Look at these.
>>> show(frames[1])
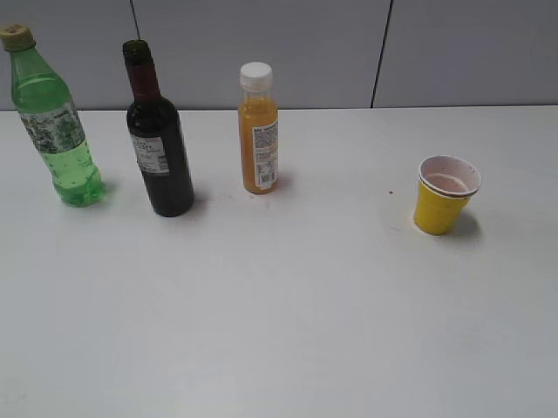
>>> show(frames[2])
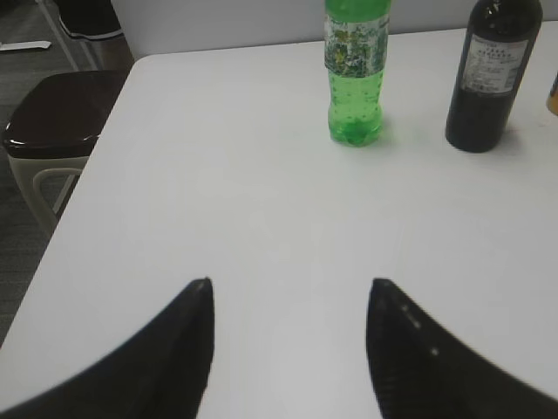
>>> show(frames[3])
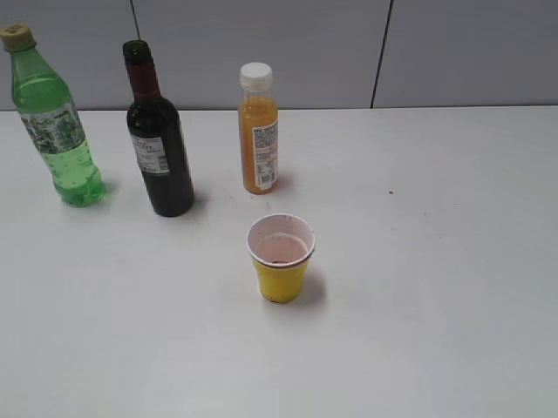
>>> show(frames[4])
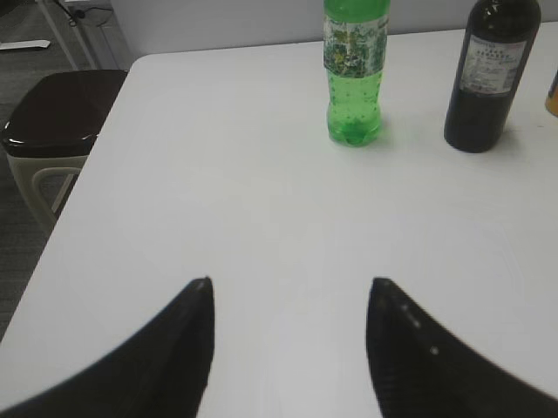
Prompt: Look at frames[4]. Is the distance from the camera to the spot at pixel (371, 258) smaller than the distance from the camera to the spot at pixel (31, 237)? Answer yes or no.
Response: Yes

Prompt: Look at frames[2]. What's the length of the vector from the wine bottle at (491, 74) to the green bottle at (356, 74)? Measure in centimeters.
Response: ~11.3 cm

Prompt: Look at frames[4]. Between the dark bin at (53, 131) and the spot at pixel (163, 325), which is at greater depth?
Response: The dark bin at (53, 131)

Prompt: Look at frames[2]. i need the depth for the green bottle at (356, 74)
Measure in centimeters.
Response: ~38.8 cm

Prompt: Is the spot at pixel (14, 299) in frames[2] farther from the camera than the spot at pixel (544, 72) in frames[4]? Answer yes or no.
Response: Yes

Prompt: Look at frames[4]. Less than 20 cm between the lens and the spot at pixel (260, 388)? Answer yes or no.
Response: No

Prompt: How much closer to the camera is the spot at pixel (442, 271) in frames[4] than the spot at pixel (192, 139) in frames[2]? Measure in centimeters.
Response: 13.6 cm

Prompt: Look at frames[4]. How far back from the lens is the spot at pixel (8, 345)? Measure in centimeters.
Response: ~33.3 cm

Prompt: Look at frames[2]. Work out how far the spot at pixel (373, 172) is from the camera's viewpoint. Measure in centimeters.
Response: ~42.3 cm

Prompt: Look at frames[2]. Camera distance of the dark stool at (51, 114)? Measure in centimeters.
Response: ~77.0 cm

